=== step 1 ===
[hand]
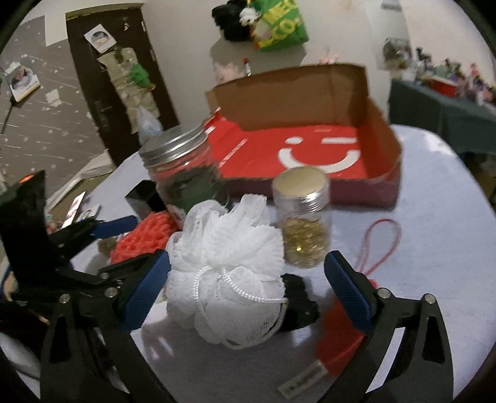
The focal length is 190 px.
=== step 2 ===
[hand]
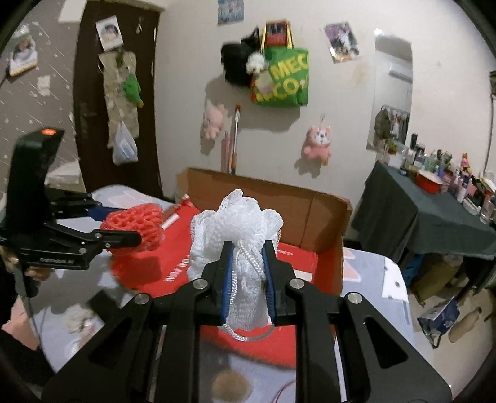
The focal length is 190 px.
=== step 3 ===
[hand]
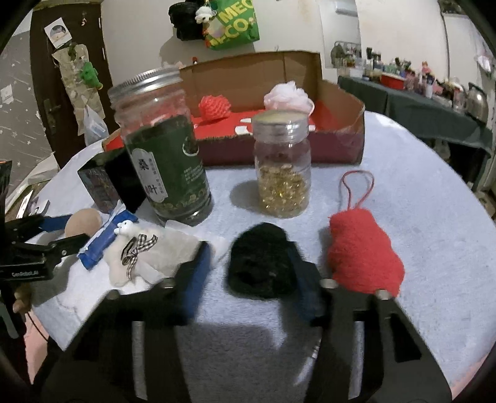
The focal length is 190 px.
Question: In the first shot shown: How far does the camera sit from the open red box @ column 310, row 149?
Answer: It's roughly 11.7 in from the lens.

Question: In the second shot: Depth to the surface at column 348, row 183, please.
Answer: Roughly 45.3 in from the viewpoint.

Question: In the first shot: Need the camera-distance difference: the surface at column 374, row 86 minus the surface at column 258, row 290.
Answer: The surface at column 374, row 86 is farther by 29.8 in.

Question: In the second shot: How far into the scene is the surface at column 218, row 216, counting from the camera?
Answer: Estimated at 5.3 in.

